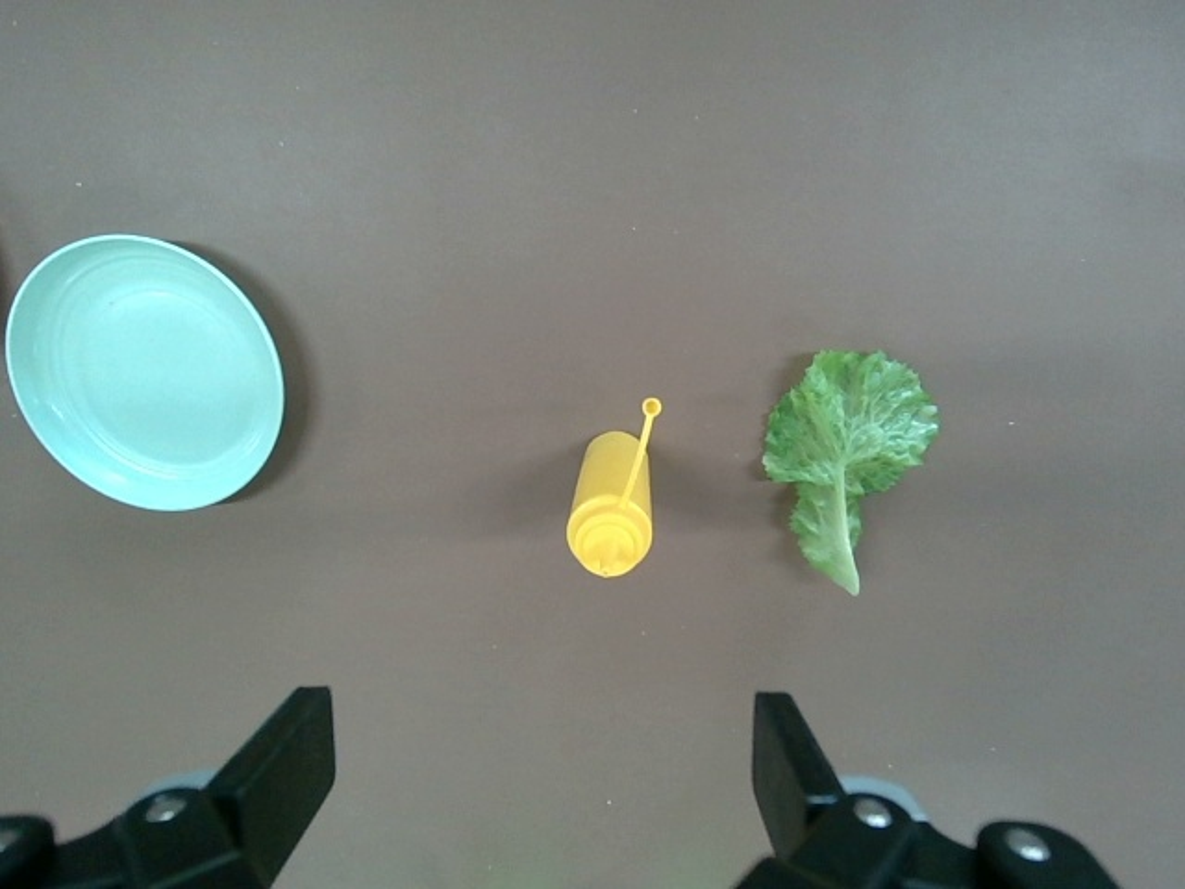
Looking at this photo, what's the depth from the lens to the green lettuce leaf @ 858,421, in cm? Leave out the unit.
50.1
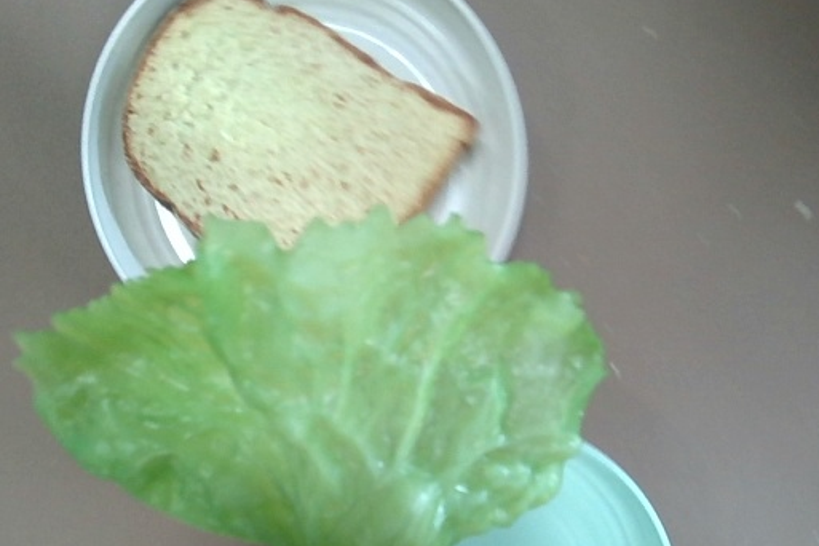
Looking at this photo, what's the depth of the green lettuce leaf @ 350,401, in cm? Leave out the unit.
12.1
